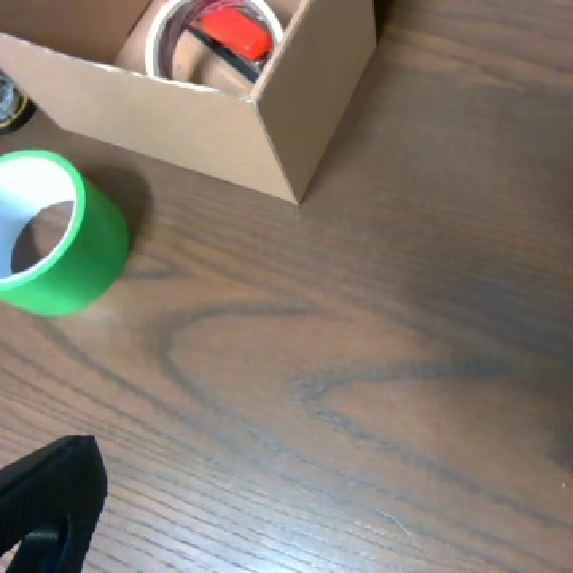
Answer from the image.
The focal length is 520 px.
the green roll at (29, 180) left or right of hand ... left
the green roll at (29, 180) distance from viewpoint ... 32cm
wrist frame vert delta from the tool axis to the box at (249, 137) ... 3cm up
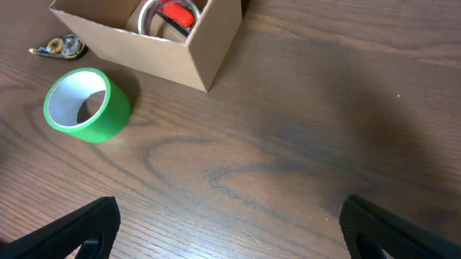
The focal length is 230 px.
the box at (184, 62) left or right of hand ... left
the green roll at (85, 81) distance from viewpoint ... 32cm
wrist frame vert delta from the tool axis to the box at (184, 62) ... 3cm up
